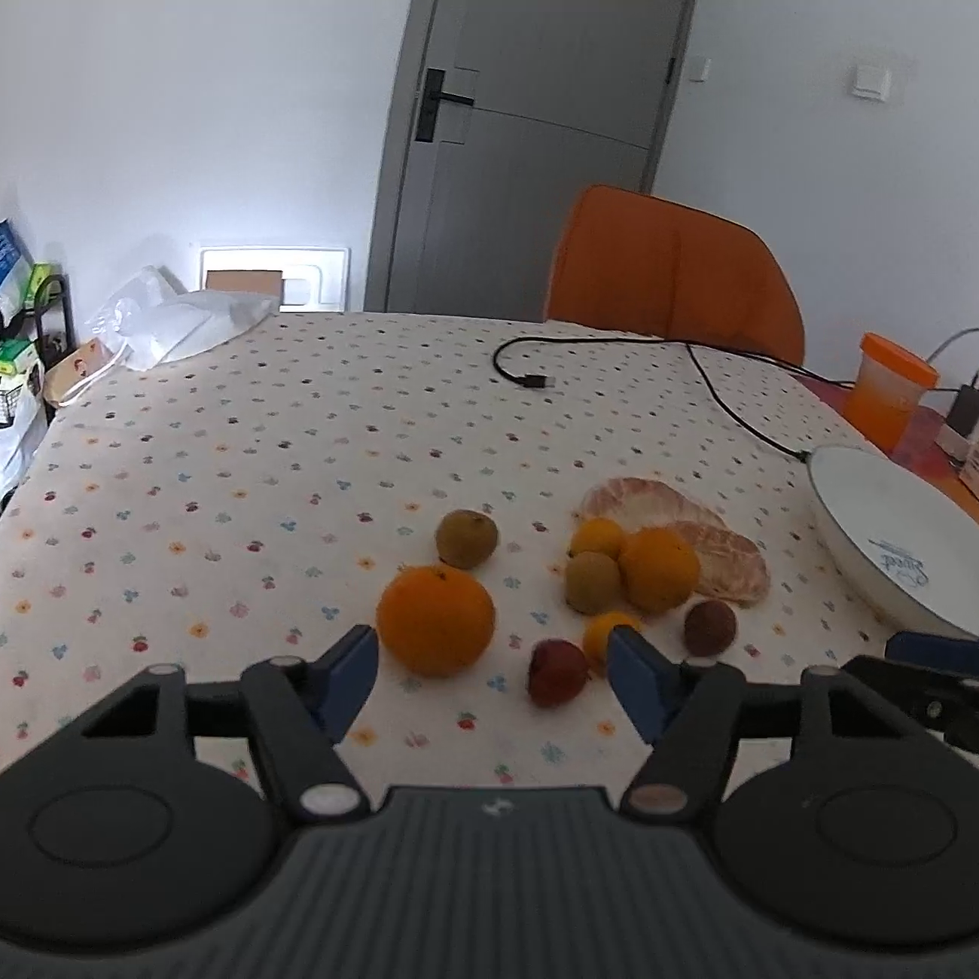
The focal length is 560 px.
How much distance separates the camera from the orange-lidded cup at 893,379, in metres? That's 0.477 m.
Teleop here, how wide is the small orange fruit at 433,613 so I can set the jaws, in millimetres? 42 mm or so.
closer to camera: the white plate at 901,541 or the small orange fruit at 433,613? The small orange fruit is the nearer one.
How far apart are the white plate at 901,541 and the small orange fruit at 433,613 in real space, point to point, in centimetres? About 35.8 cm.
